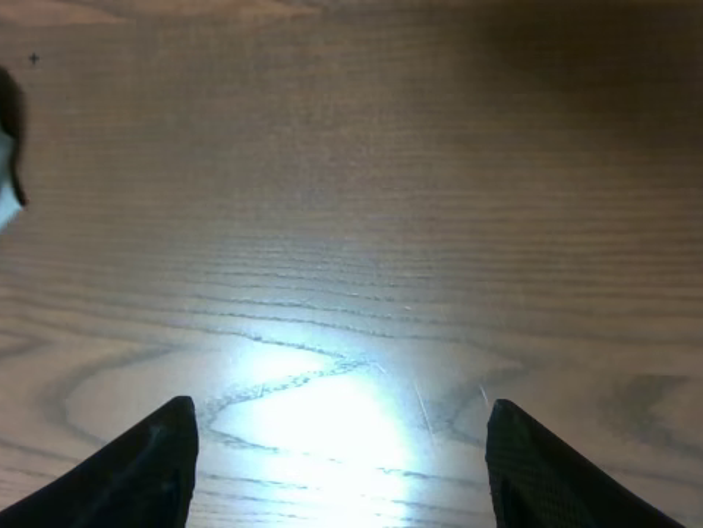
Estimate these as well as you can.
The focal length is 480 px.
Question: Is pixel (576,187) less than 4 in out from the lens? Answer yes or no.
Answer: no

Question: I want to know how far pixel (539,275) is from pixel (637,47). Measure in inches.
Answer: 4.5

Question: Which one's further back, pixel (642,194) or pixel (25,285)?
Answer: pixel (25,285)

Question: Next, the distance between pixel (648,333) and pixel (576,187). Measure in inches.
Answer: 3.3

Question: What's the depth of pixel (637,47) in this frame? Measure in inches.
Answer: 8.7

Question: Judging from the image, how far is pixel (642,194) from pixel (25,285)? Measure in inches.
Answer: 13.4

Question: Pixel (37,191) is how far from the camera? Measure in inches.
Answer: 10.5

